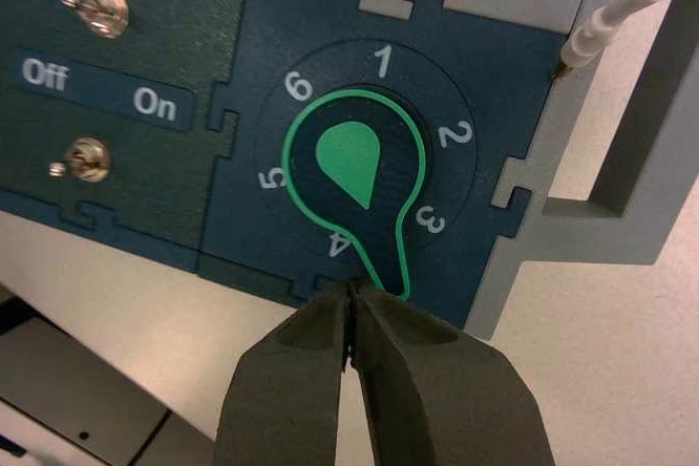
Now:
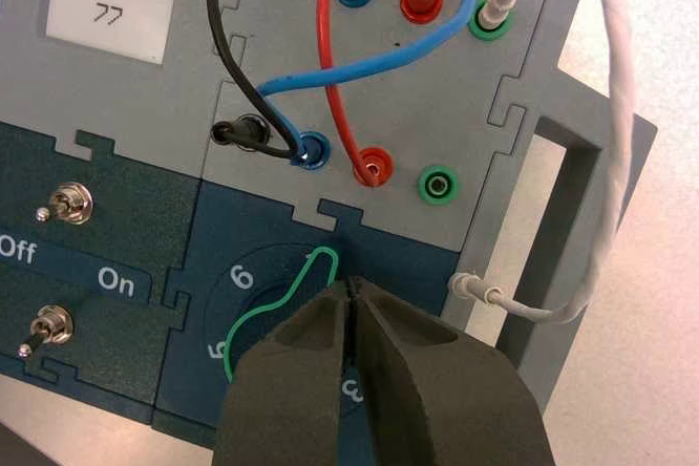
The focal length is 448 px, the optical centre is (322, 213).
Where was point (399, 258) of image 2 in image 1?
[490, 48]
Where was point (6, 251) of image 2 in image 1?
[35, 78]
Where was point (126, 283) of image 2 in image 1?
[166, 106]
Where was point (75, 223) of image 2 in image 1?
[107, 36]
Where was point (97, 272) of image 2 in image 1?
[133, 95]
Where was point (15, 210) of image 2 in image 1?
[41, 27]
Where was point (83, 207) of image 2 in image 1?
[116, 15]
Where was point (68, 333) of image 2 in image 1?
[105, 169]
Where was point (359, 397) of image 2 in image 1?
[437, 228]
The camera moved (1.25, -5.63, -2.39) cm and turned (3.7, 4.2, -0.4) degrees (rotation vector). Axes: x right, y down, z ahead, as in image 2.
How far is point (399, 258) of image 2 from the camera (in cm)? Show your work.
In image 1: (490, 48)
Lens distortion: small
Without the rotation = (490, 48) rotated by (-3.7, -4.2, 0.4) degrees = (451, 85)
Shift in y = 85 - 258 = -173 px
Pixels from centre = 85 - 213 = -128 px
Depth = (focal length * move down - pixels from centre * move ahead) / shift = (448 * (-5.63) - (-128) * (-2.39)) / (-173) = (-2522.24 - 305.92) / (-173) = -2828.16 / (-173) = 16.3 cm
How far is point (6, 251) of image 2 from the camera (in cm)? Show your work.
In image 1: (35, 78)
Lens distortion: small
Without the rotation = (35, 78) rotated by (-3.7, -4.2, 0.4) degrees = (-7, 101)
Shift in y = 101 - 251 = -150 px
Pixels from centre = 101 - 213 = -112 px
Depth = (focal length * move down - pixels from centre * move ahead) / shift = (448 * (-5.63) - (-112) * (-2.39)) / (-150) = (-2522.24 - 267.68) / (-150) = -2789.92 / (-150) = 18.6 cm
